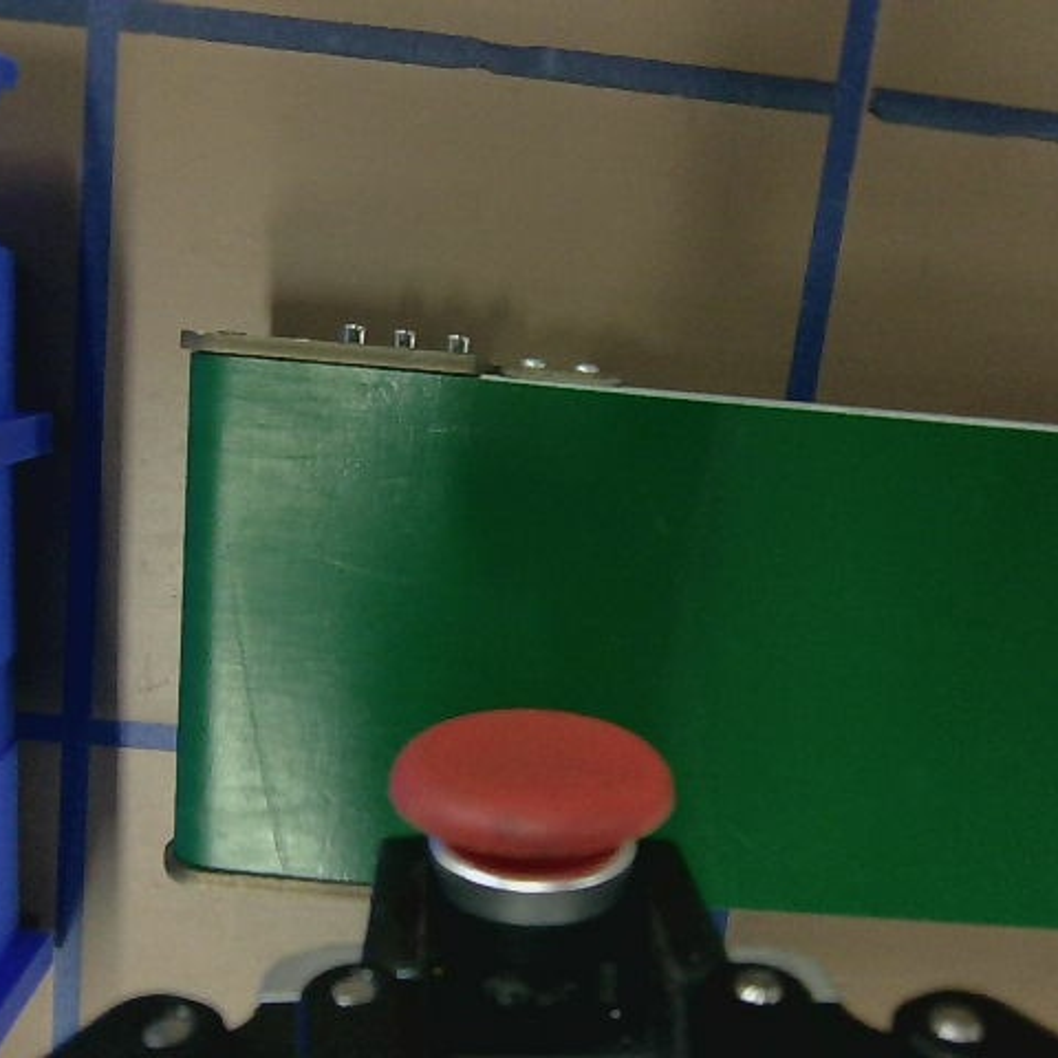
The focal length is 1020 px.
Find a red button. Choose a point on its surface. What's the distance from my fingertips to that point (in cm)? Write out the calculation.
Where the fingertips would meet: at (543, 899), depth ≈ 16.0 cm
Red button: at (534, 792), depth ≈ 14.4 cm
Ahead = object depth − fingertip depth = 14.4 − 16.0 = -1.6 cm
Right of the fingertips ≈ -0.3 cm
Down from the fingertips ≈ -2.1 cm
Total distance = √(ahead² + right² + down²) = √((-1.6)² + (-0.3)² + (-2.1)²) = 2.7 cm
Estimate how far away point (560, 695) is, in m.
0.30
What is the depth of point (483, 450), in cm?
28.2
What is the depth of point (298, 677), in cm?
29.4
